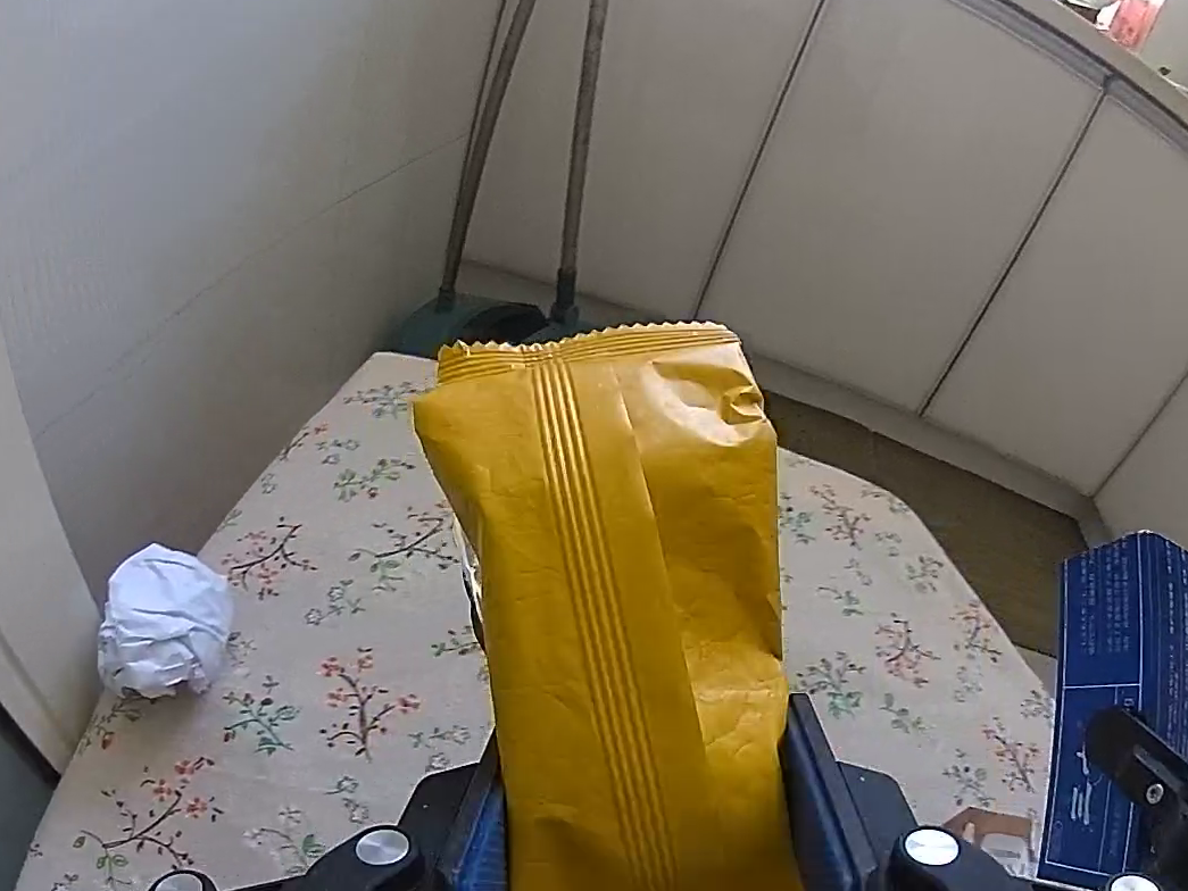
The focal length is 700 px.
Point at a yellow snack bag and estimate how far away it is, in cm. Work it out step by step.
Location: (607, 465)
Edges: (489, 666), (780, 630)
Apparent span = √((780 - 489)² + (666 - 630)²) = 293 px
Actual span ≈ 4.6 cm
Depth = focal length × actual span / apparent span = 700 × 4.6 / 293 = 11.0 cm
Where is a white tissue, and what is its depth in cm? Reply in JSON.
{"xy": [165, 624], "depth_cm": 24.7}
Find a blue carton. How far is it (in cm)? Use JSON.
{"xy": [1138, 604], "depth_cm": 17.2}
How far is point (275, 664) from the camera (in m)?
0.310
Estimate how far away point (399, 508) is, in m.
0.404
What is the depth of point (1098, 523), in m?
1.121
